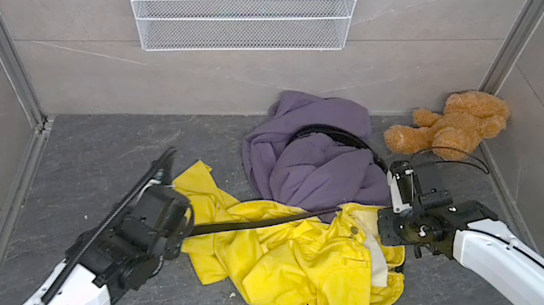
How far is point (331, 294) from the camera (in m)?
0.843
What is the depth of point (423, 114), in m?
1.186
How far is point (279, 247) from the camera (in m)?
0.918
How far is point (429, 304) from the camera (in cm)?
90.8
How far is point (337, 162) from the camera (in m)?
1.026
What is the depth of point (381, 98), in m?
1.231
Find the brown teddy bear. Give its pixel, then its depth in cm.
(467, 119), 110.9 cm
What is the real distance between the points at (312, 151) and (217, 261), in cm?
36.1
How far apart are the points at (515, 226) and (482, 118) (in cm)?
26.6
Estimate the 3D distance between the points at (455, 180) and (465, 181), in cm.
2.2
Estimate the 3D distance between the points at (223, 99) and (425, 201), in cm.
66.5
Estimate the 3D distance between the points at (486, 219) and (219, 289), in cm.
52.0
